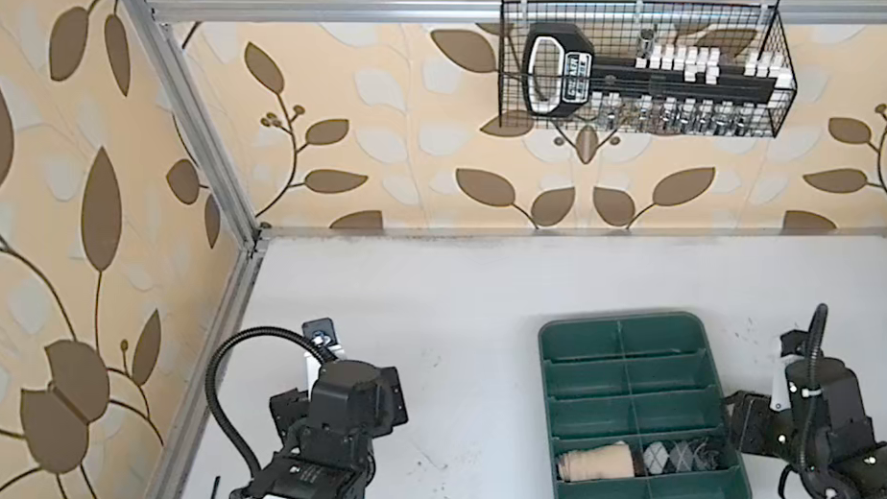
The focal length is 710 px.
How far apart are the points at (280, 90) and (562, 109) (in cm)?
45.5
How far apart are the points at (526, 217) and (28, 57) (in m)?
0.721
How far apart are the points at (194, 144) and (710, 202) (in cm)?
83.9
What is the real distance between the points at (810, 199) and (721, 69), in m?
0.452
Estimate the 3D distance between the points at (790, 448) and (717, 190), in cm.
56.6
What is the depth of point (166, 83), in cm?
100.5
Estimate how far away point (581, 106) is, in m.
0.888
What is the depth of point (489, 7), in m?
0.913
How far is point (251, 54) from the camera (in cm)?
100.6
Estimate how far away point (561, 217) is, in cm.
124.8
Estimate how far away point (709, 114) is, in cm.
89.0
